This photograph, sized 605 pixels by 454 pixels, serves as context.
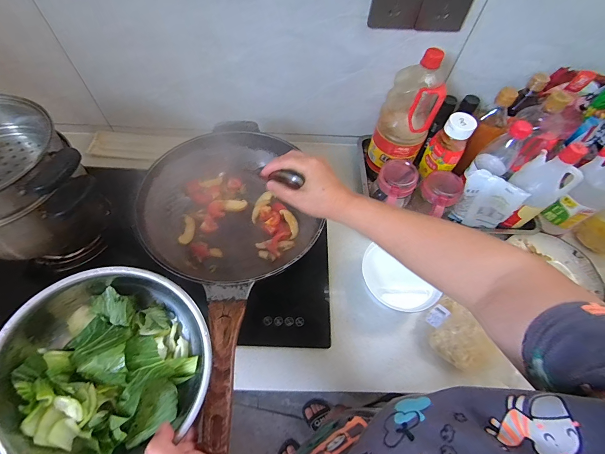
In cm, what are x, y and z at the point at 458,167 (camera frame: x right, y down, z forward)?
(34.1, -13.0, 65.5)

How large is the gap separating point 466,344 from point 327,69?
0.590m

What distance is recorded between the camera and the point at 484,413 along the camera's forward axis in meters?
0.236

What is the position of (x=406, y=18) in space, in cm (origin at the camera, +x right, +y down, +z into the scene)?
(18.6, -37.7, 54.0)

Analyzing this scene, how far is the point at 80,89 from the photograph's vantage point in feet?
2.187

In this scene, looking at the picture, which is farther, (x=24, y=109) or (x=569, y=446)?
(x=24, y=109)

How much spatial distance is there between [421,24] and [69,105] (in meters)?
0.799

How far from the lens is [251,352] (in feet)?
1.734

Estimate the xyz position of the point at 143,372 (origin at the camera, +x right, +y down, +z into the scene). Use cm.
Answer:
(-17.6, 16.0, 32.0)

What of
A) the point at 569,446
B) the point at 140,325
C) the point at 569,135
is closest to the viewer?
the point at 569,446

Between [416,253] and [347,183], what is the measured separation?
38.7cm

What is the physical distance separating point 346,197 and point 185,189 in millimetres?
363

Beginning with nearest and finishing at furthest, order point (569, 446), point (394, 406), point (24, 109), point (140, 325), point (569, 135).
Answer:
1. point (569, 446)
2. point (394, 406)
3. point (140, 325)
4. point (24, 109)
5. point (569, 135)

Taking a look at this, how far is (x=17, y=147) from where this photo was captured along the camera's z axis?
0.511 meters

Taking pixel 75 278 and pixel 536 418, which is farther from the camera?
pixel 75 278

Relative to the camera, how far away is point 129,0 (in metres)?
0.531

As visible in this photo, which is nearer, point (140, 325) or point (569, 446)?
point (569, 446)

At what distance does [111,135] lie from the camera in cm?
75.9

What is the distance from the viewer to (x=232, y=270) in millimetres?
531

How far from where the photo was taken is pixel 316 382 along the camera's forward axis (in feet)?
1.685

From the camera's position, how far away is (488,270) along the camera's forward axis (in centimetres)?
30.7

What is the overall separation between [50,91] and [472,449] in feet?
3.178

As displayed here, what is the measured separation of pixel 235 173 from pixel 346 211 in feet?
1.091
